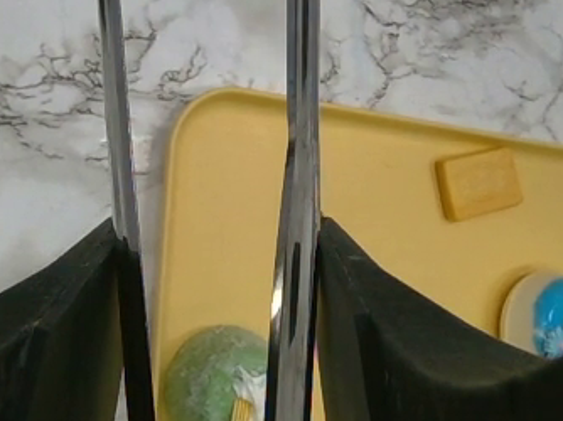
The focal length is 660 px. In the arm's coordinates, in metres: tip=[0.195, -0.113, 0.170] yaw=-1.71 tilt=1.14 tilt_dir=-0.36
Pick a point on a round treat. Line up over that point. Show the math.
Round treat: at (199, 378)
Spot straight below the gripper: (82, 262)
Offset right in the picture ≈ 0.047 m
Offset up in the picture ≈ -0.049 m
Picture right, in the arm's axes = (cos(yaw), sin(yaw)) = (cos(-1.71), sin(-1.71)) = (-0.139, -0.990)
Picture up, in the arm's axes = (-sin(yaw), cos(yaw)) = (0.990, -0.139)
Move = offset right × picture right + offset up × picture up = 0.047 × (-0.139, -0.990) + (-0.049) × (0.990, -0.139) = (-0.055, -0.040) m
Goal = tip + move = (0.195, -0.113) + (-0.055, -0.040) = (0.140, -0.153) m
Distance to move = √((-0.055)² + (-0.040)²) = 0.068 m
Lined up before moving (within 0.02 m)? 0.068 ≥ 0.02, so no
